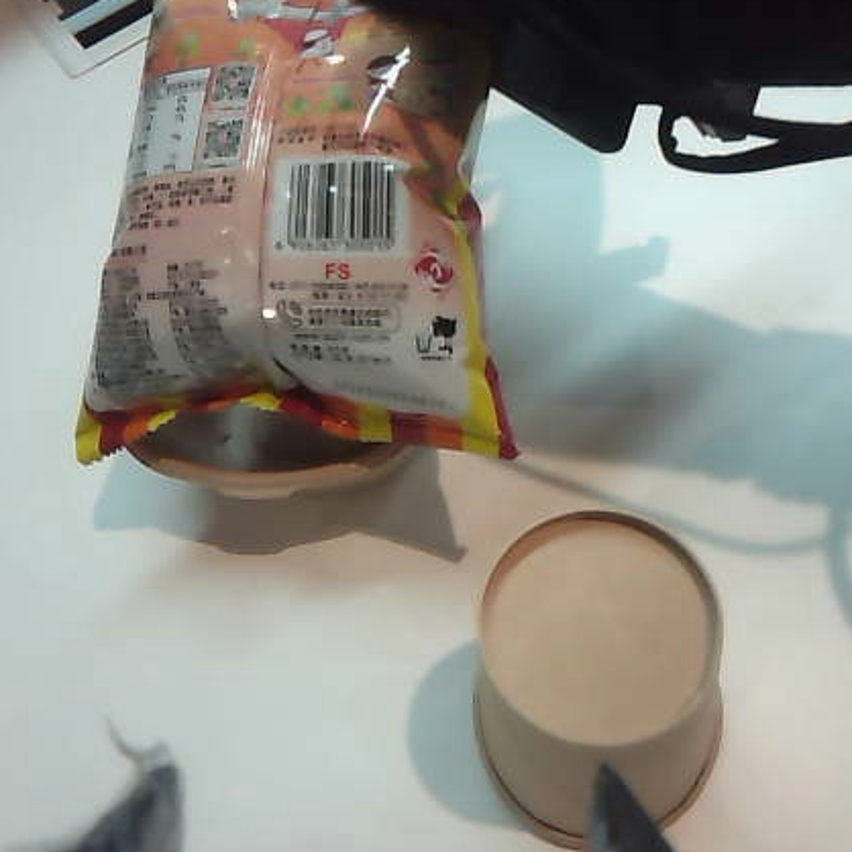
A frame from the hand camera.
the beige paper cup at (600,610) offset from gripper (L/R): Right 0.04 m.
the beige paper cup at (600,610) distance from viewpoint: 0.20 m.
